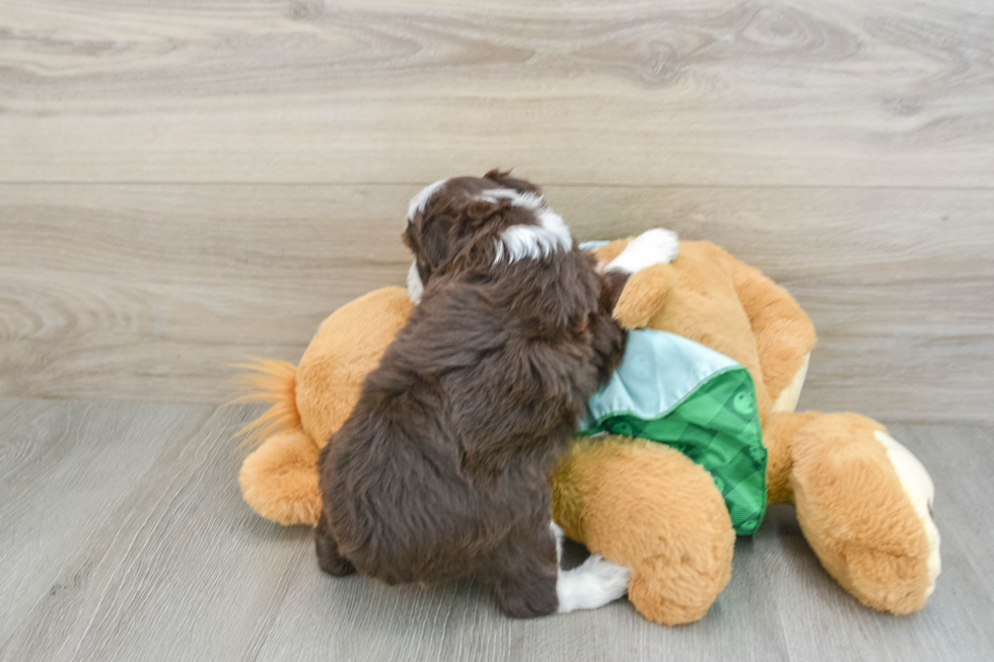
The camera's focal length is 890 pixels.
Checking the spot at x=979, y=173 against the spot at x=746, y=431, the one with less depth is the spot at x=746, y=431.
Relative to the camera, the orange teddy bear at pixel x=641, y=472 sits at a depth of 19.3 inches.
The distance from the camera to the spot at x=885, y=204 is 22.9 inches.
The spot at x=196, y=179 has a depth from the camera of 24.8 inches.
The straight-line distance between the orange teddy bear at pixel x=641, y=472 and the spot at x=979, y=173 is 11.8 inches.
